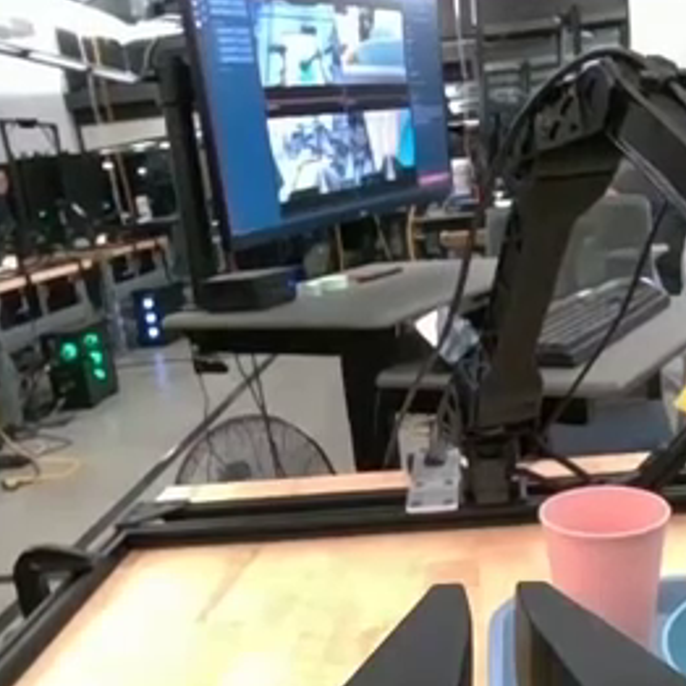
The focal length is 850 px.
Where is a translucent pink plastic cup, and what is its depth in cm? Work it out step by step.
Position in the image: (619, 569)
Opposite edges: (547, 553), (658, 569)
Size in the image = √((658 - 547)² + (569 - 553)²) = 112 px
Real size ≈ 7.1 cm
Depth = focal length · real size / size in the image = 850 · 7.1 / 112 = 53.9 cm
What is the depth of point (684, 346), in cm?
120.3
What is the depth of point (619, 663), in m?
0.080
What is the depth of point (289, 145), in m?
1.309
